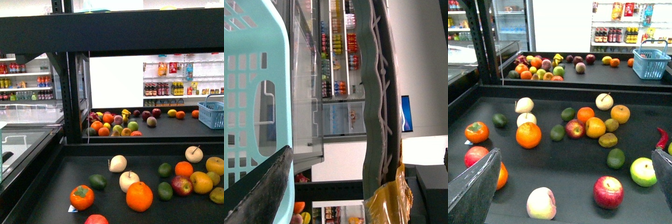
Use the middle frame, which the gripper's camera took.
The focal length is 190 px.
camera to the teal basket @ (x=240, y=92) distance pls
a: 148.0 centimetres
b: 86.3 centimetres
c: 50.4 centimetres
d: 29.4 centimetres
d
Estimate the distance from the camera to point (x=246, y=12).
a: 24.0 centimetres
b: 50.7 centimetres
a
Which of these is closer to the viewer: point (x=251, y=175) or point (x=245, y=117)?
a: point (x=251, y=175)
b: point (x=245, y=117)
a
What's the as-the-crow-flies distance from the teal basket @ (x=240, y=92) to point (x=246, y=12)?
a: 16.2 centimetres
b: 7.4 centimetres
c: 24.0 centimetres
d: 10.9 centimetres
d
Point (x=277, y=187) and point (x=227, y=147): which one is nearer to the camera?
a: point (x=277, y=187)
b: point (x=227, y=147)
a
